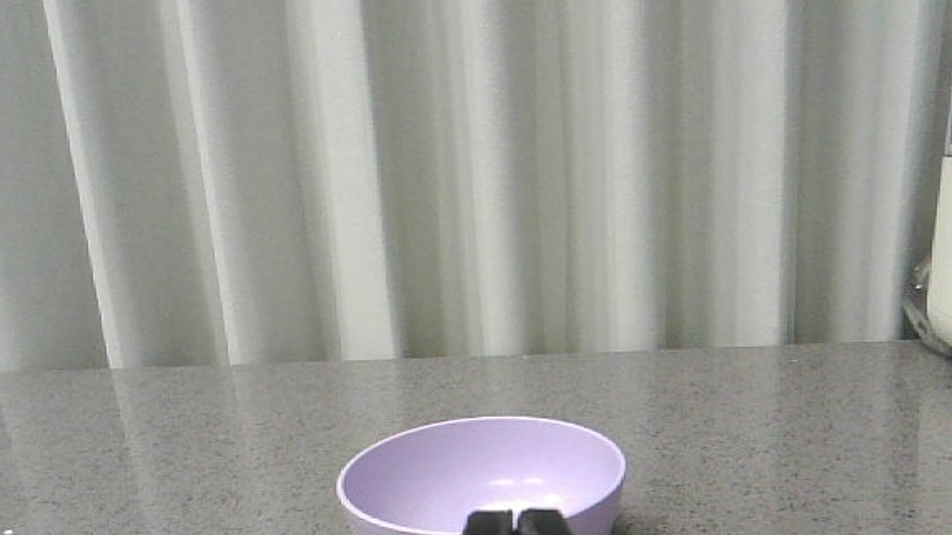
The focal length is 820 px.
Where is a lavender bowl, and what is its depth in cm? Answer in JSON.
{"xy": [408, 490], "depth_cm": 42.0}
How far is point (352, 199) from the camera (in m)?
0.763
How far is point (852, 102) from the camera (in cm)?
73.5
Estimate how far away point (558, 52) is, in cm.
73.3
